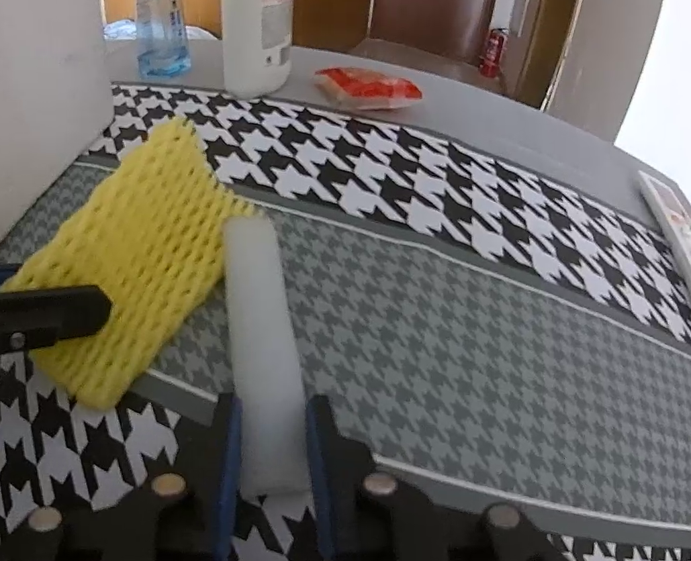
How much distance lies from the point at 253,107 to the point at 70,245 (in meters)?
0.21

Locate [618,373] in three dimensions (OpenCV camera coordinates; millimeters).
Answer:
(134, 41, 163)

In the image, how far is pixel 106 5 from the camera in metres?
1.15

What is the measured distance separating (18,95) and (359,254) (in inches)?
7.54

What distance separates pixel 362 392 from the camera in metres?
0.14

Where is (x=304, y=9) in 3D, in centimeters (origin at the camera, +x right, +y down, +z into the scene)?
(-14.0, -133.8, 171.0)

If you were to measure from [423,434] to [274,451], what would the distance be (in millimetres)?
52

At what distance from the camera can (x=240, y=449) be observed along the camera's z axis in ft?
0.36

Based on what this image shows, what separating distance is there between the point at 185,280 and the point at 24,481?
0.10m

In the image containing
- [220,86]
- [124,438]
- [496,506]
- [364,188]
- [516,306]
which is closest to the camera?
[496,506]

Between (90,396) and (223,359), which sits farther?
(223,359)

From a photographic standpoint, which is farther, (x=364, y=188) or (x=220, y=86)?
(x=220, y=86)

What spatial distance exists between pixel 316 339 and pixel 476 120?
0.27 meters

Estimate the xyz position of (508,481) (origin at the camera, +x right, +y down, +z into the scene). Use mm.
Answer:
(59, 68, 123)

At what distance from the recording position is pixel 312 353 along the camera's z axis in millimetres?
147

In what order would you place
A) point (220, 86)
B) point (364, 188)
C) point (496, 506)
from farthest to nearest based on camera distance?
point (220, 86) → point (364, 188) → point (496, 506)

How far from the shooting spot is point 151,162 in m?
0.14

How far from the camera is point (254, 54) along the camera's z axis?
26.5cm

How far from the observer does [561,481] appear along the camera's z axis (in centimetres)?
12.5

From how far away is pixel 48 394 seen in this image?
0.11 meters

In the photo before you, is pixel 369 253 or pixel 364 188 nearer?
pixel 369 253

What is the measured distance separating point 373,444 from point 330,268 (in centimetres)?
7.9

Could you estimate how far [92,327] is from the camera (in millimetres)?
117
